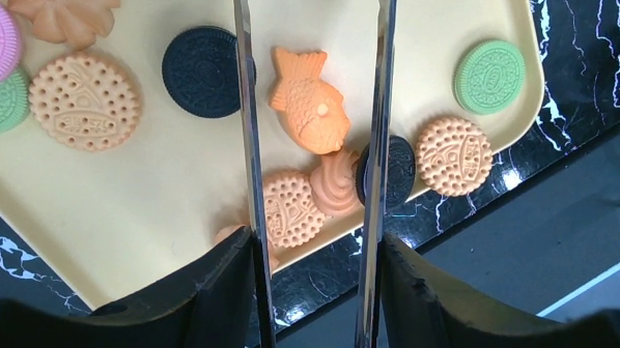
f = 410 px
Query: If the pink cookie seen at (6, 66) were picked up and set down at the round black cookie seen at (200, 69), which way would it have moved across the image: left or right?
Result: Right.
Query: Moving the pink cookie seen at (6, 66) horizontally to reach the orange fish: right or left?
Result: Right.
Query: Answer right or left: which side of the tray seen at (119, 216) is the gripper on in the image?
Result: Right.
